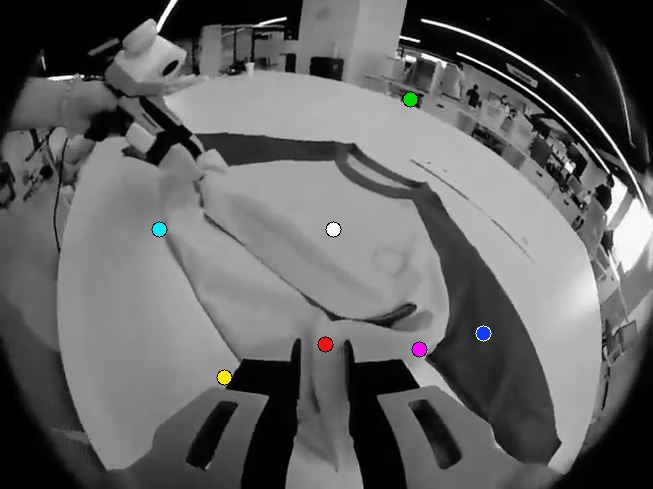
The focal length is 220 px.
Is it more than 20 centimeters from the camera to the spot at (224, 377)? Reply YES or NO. NO.
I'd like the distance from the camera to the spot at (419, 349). Approximately 10.8 centimeters.
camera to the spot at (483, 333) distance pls Approximately 14.5 centimeters.
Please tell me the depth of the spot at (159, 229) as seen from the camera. Approximately 17.8 centimeters.
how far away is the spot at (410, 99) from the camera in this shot Approximately 299.4 centimeters.
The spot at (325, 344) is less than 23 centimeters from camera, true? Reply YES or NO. YES.
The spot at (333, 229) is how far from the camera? Approximately 19.6 centimeters.
